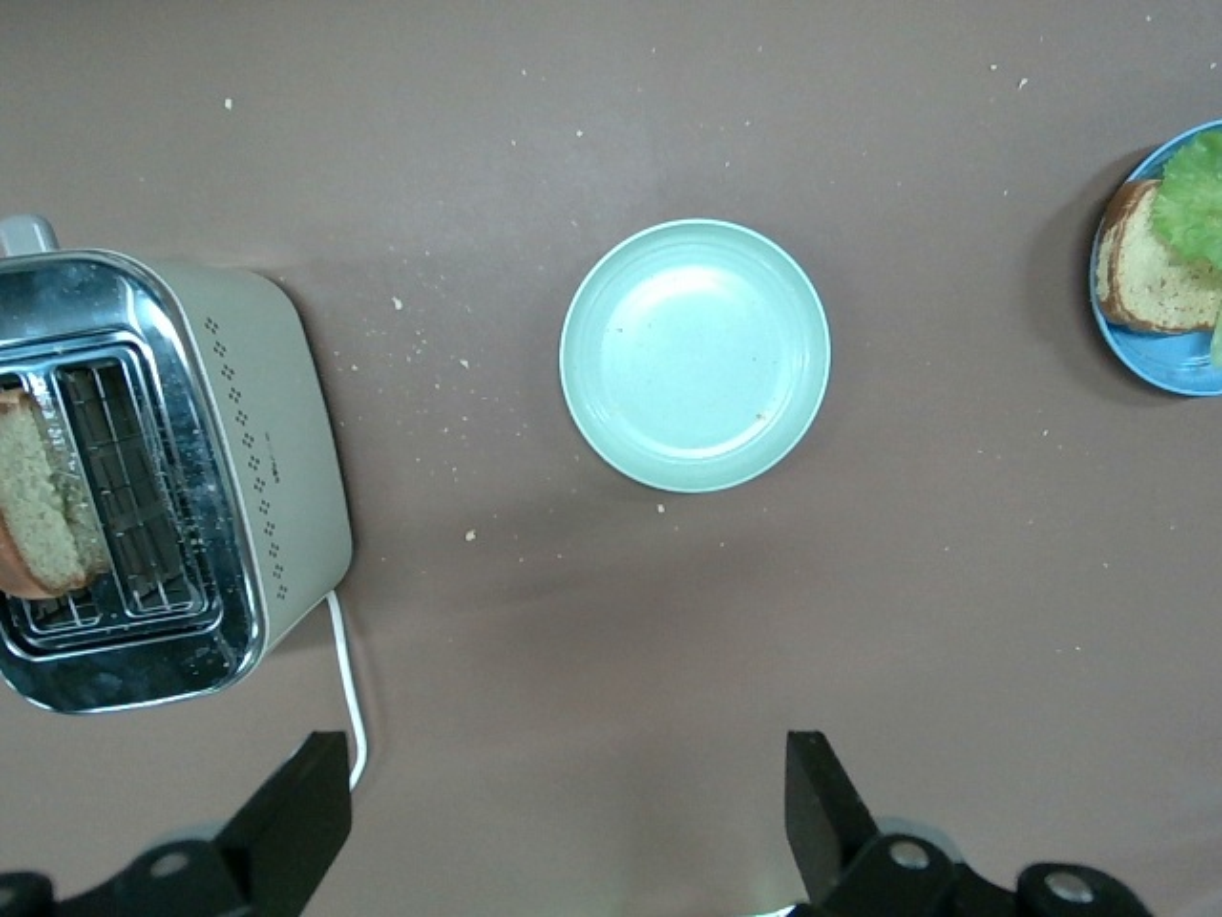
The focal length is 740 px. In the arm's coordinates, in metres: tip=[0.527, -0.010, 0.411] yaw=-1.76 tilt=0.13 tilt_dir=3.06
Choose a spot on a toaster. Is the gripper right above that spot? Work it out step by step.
Toaster: at (289, 459)
Spot straight below the gripper: (595, 431)
Error right in the picture ≈ -0.195 m
Error up in the picture ≈ 0.002 m
Picture right, in the arm's axes = (cos(yaw), sin(yaw)) = (cos(-1.76), sin(-1.76)) = (-0.188, -0.982)
Picture up, in the arm's axes = (-sin(yaw), cos(yaw)) = (0.982, -0.188)
Move = error right * picture right + error up * picture up = -0.195 * (-0.188, -0.982) + 0.002 * (0.982, -0.188) = (0.039, 0.191) m
New position = tip + move = (0.527, -0.010) + (0.039, 0.191) = (0.566, 0.181) m
Distance to move = sqrt(0.039^2 + 0.191^2) = 0.195 m
Lined up (within 0.02 m)? 0.195 >= 0.02, so no
